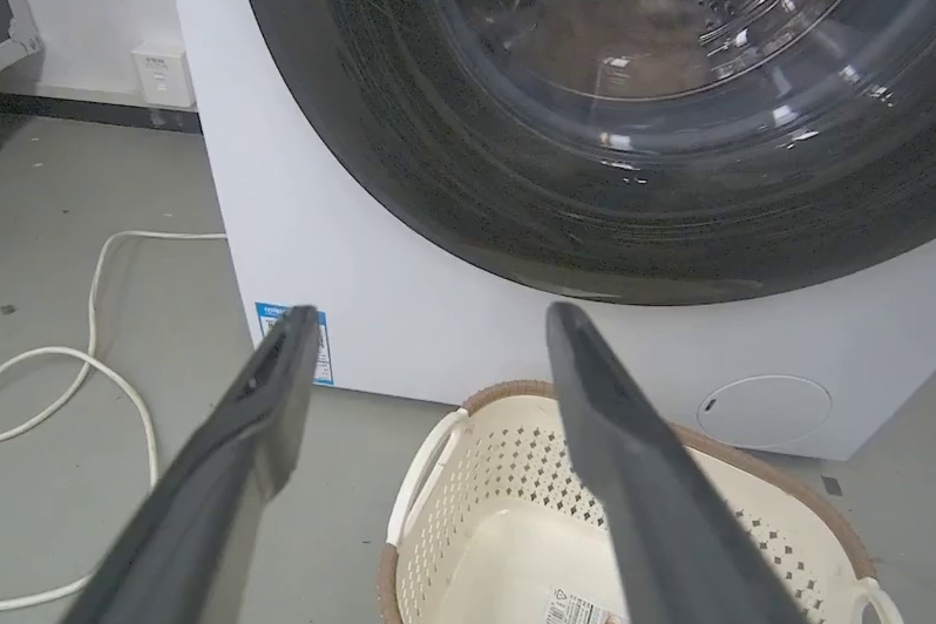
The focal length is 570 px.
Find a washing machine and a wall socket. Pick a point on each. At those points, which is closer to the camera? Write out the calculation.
Washing machine: at (397, 265), depth: about 48.7 cm
Wall socket: at (162, 75), depth: about 100.3 cm
Compare the depths: 48.7 < 100.3
Answer: washing machine
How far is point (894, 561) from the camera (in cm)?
52.8
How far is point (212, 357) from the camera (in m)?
0.682
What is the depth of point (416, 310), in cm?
51.8
